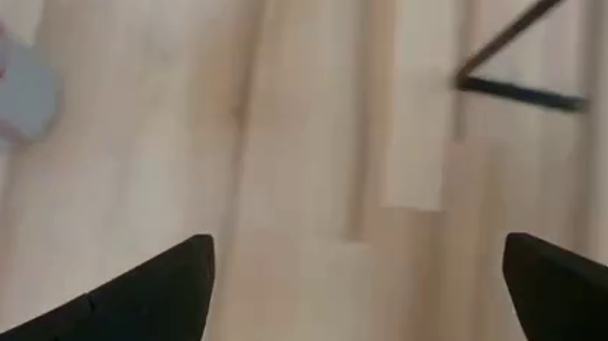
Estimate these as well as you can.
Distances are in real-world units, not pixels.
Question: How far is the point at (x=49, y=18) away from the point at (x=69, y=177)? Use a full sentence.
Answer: The distance of the point at (x=49, y=18) from the point at (x=69, y=177) is about 104 millimeters.

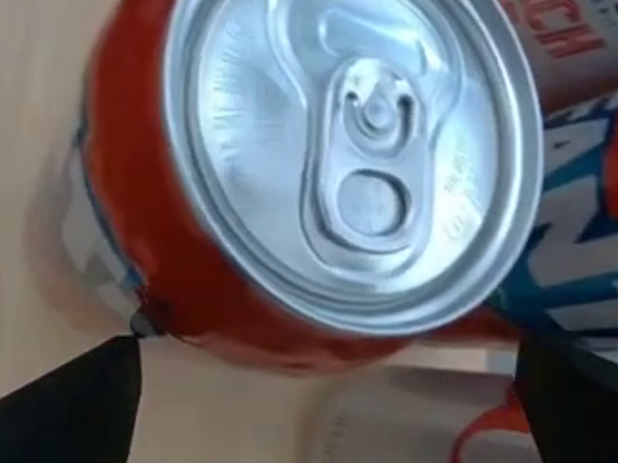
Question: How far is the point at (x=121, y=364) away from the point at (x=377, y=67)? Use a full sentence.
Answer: The distance of the point at (x=121, y=364) from the point at (x=377, y=67) is about 56 millimeters.

